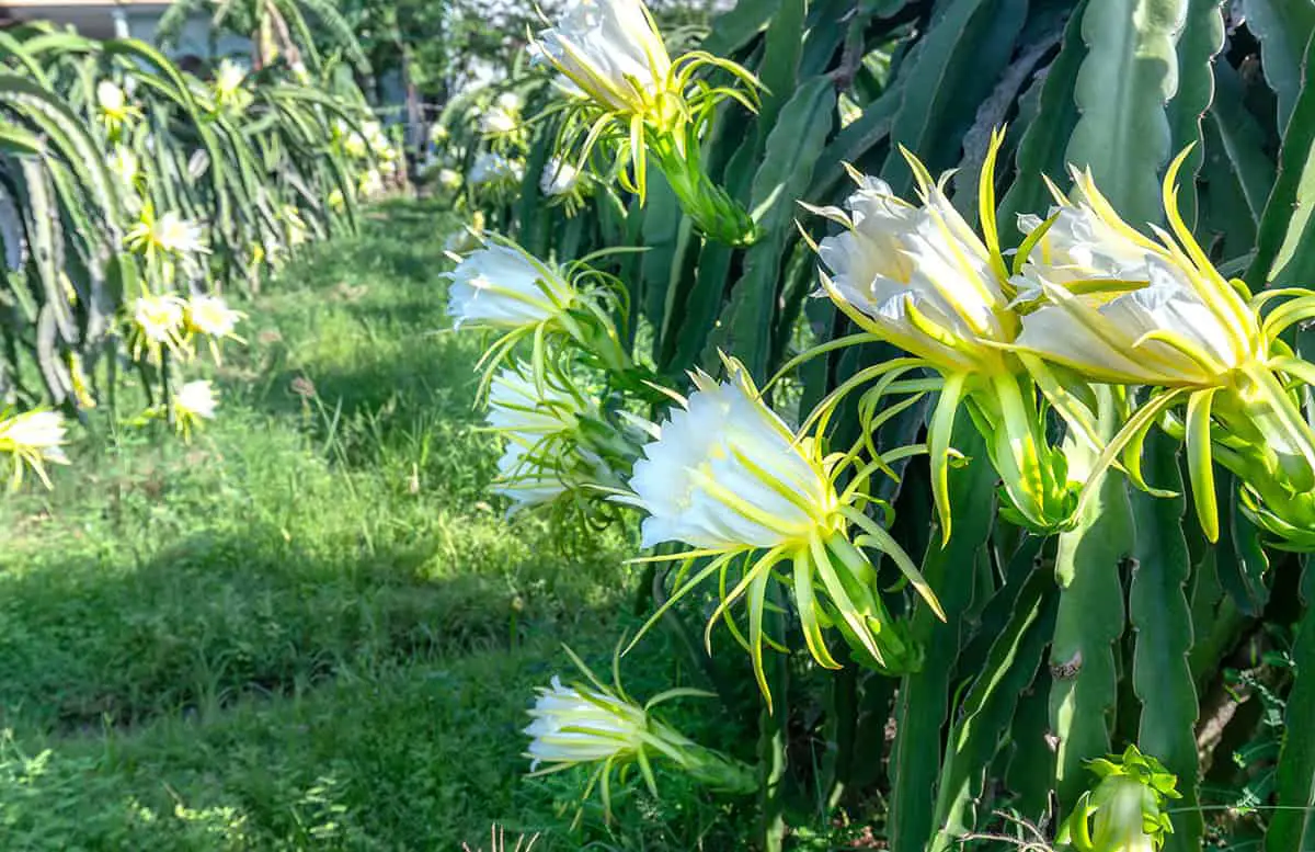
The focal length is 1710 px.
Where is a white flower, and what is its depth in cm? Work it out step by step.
Pixel: (1125, 303)
Edges: (1028, 256), (1247, 361)
Size in pixels = √((1247 − 1028)² + (361 − 256)²) = 243 px
Physical size ≈ 14.0 cm
Distance = focal length × physical size / size in pixels = 1710 × 14.0 / 243 = 98.5 cm
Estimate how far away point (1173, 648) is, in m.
1.308
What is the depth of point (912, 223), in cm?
105.1
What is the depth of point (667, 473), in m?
1.242
